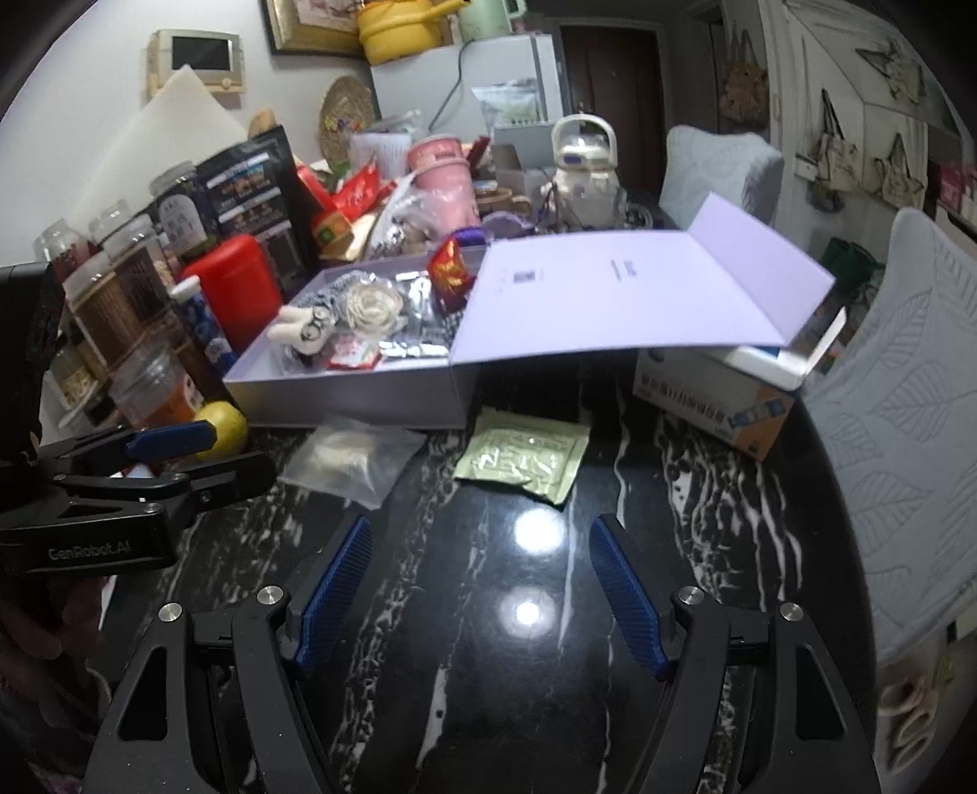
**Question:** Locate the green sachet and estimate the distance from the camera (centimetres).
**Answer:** (524, 458), 24.1 cm

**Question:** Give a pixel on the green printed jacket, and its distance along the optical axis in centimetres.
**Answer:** Green printed jacket not found

